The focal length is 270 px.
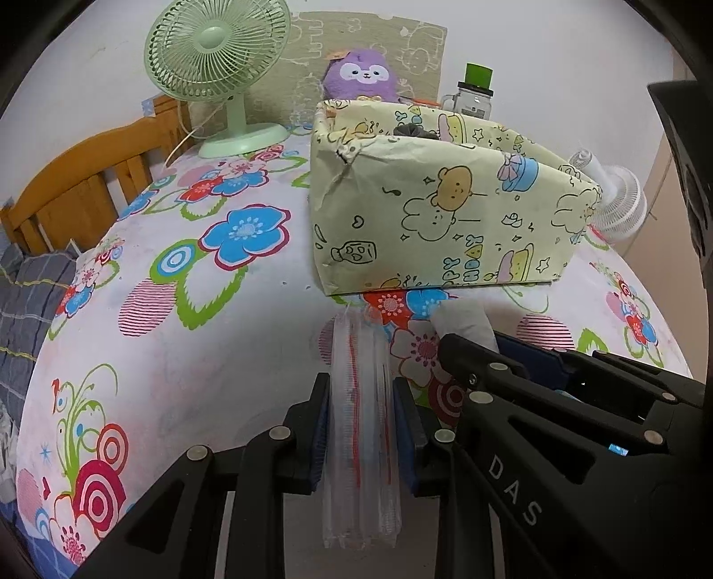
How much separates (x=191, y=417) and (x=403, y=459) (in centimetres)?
10.8

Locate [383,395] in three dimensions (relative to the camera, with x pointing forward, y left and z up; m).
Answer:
(0.102, -0.009, -0.033)

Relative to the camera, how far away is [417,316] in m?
0.166

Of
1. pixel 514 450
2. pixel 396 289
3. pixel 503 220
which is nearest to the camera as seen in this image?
pixel 514 450

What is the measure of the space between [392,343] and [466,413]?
89mm

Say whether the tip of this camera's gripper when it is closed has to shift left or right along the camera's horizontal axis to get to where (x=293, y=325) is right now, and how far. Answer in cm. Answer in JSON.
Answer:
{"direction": "left", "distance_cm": 3.8}

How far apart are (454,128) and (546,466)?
281 mm

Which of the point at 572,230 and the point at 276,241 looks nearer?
the point at 572,230

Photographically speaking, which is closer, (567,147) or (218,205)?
(218,205)

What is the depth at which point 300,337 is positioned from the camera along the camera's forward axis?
0.152 metres

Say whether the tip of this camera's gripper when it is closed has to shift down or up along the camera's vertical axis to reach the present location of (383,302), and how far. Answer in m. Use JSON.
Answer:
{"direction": "up", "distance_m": 0.040}

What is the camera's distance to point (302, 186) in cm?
27.3

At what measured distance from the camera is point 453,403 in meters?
0.131

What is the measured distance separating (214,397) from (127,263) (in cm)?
18.0

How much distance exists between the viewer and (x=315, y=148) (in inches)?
4.12

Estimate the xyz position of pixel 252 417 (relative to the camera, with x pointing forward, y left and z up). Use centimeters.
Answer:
(12.0, 5.2, -5.2)

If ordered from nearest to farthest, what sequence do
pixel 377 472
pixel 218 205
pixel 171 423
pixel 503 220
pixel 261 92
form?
pixel 377 472 < pixel 171 423 < pixel 503 220 < pixel 218 205 < pixel 261 92

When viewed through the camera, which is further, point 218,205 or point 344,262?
point 218,205

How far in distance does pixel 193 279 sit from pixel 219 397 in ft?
0.330

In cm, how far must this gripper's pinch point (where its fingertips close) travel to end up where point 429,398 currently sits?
3.8

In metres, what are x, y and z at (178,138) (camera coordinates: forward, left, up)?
(0.405, 0.389, 0.372)

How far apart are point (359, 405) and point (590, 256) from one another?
0.330 m

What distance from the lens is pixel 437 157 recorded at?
0.330 ft

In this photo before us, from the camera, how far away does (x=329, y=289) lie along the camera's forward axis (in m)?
0.165

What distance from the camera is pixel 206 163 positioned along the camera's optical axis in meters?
0.343

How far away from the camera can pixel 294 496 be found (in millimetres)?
98

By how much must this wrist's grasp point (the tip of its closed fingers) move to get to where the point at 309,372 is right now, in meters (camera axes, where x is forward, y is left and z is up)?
(0.008, 0.025, 0.003)
